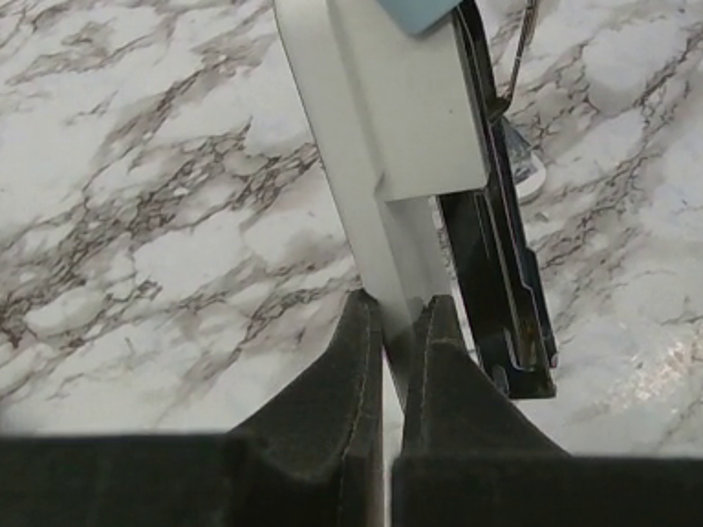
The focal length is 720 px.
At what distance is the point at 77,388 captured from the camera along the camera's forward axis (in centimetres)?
36.2

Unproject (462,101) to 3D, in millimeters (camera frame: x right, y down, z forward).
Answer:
(19, -28, 119)

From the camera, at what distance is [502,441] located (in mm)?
78

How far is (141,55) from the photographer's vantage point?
0.455 meters

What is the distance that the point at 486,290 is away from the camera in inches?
5.55

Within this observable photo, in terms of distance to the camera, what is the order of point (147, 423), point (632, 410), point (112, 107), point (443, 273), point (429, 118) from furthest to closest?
point (112, 107)
point (147, 423)
point (632, 410)
point (443, 273)
point (429, 118)

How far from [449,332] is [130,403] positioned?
10.44 inches

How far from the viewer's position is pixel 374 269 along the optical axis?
0.441 feet

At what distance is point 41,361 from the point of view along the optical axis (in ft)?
1.221

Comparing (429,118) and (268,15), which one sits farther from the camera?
(268,15)

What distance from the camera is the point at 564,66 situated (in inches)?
15.47

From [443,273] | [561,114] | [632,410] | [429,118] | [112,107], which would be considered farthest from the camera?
[112,107]

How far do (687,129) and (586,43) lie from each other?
80 millimetres

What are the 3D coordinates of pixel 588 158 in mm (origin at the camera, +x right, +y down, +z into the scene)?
(125, -55, 364)

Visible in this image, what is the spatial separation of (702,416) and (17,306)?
0.337 m

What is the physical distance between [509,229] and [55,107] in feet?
1.264

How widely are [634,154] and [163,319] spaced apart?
25.4 centimetres

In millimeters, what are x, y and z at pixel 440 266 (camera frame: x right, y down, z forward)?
(18, 0, 143)

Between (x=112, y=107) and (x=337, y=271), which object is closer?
(x=337, y=271)

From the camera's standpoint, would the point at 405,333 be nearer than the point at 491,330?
Yes

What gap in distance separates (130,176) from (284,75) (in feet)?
0.342

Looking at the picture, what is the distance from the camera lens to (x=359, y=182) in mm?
125

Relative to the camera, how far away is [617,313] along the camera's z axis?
1.066 feet
